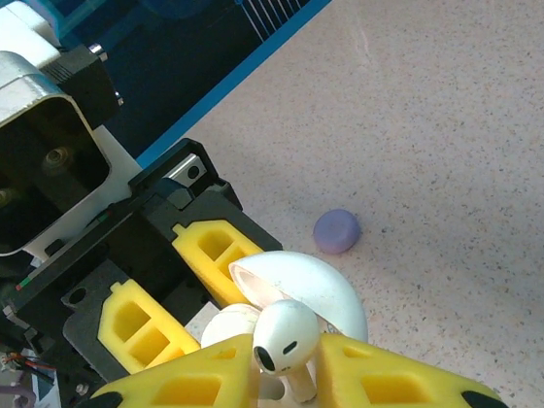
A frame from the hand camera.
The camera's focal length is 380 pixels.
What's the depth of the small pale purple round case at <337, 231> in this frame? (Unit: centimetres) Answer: 38.9 centimetres
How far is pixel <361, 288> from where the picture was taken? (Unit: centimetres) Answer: 36.1 centimetres
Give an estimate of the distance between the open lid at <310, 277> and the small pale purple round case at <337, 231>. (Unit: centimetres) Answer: 29.8 centimetres
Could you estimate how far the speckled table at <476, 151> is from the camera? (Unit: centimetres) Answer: 38.8 centimetres
